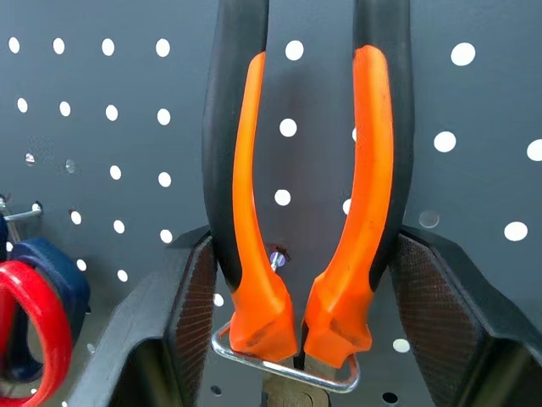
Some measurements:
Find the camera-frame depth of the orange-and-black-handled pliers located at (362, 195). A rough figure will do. roughly 8 centimetres
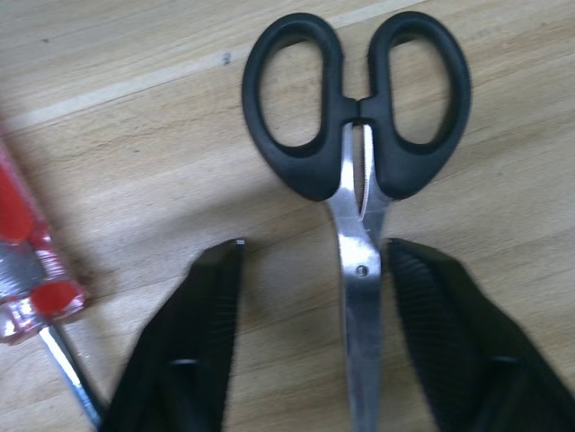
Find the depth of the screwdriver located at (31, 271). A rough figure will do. roughly 10 centimetres
